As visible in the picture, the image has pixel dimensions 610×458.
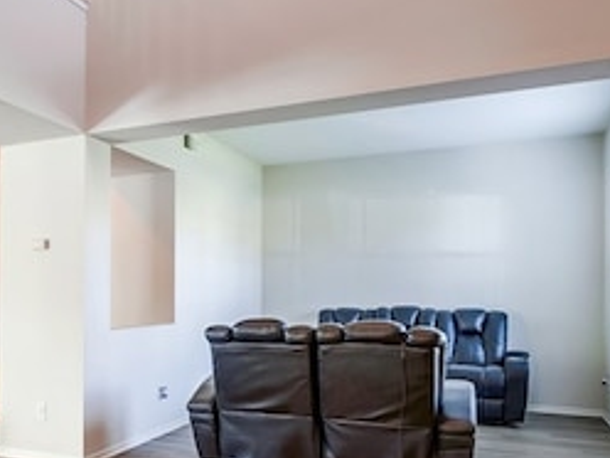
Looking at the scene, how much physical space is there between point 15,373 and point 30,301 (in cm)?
56

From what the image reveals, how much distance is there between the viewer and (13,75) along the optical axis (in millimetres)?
3756

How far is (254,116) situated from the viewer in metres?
4.25

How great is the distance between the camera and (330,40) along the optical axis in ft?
13.1

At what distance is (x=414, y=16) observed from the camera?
3.87 m

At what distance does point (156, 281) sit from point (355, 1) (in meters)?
3.08

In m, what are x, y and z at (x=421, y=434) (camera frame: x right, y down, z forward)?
(0.60, 1.18, 3.96)

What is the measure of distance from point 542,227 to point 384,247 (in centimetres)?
155

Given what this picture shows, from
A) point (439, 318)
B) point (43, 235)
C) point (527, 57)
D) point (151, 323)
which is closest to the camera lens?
point (527, 57)

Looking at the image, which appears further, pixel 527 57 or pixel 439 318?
pixel 439 318

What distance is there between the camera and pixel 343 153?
25.8 ft

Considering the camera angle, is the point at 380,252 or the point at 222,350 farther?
the point at 380,252

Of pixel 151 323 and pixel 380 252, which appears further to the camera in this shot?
pixel 380 252

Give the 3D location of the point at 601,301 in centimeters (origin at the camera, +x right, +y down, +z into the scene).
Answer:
(276, 75, 747)

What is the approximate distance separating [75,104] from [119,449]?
263 centimetres

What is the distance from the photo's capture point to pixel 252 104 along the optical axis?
409 cm

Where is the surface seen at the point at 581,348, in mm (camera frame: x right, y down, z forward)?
(2599, 1224, 7475)

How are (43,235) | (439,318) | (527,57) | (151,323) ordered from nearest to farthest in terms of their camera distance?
(527,57)
(43,235)
(151,323)
(439,318)

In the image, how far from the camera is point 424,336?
13.0ft

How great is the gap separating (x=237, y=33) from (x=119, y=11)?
3.33 feet

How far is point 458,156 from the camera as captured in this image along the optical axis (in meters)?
7.93

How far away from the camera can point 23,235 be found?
4569 mm

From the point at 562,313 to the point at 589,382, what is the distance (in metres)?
0.71
